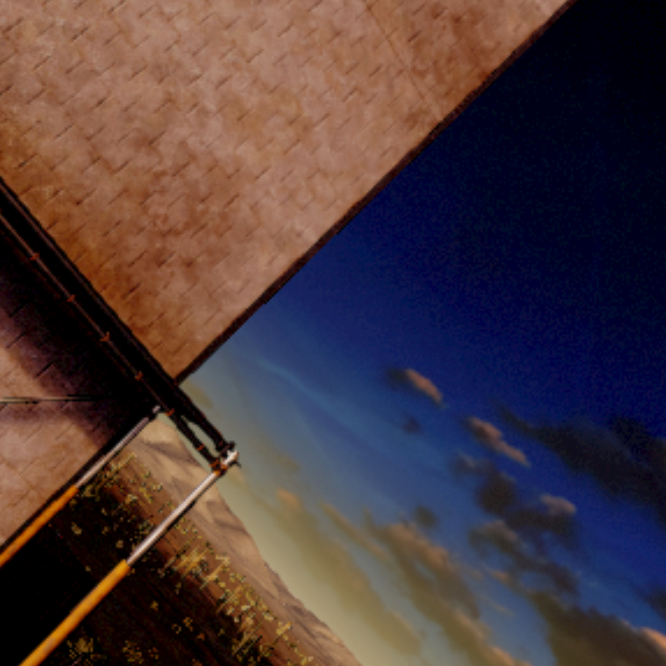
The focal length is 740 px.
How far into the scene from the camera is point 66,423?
20.8 ft

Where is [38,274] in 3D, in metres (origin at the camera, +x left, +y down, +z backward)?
(2.53, -0.51, -6.01)

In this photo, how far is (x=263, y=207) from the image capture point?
7078 millimetres

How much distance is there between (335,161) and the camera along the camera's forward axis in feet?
24.4

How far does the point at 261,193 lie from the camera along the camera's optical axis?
7.04 metres

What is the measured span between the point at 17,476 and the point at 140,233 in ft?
7.76

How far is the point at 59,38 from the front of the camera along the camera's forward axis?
5781mm

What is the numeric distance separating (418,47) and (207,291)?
345 centimetres

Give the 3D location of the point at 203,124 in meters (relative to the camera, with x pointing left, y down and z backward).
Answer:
(1.23, -1.95, -6.61)

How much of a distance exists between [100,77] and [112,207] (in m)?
1.13

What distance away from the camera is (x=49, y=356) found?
6.17m

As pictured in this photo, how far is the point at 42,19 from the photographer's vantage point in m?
5.68

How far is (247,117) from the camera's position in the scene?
22.4ft

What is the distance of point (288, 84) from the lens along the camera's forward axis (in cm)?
702

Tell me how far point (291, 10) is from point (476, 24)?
232cm

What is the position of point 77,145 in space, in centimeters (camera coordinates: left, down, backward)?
(221, -163, -601)

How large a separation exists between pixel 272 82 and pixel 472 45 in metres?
2.52

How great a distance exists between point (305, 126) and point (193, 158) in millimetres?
1235
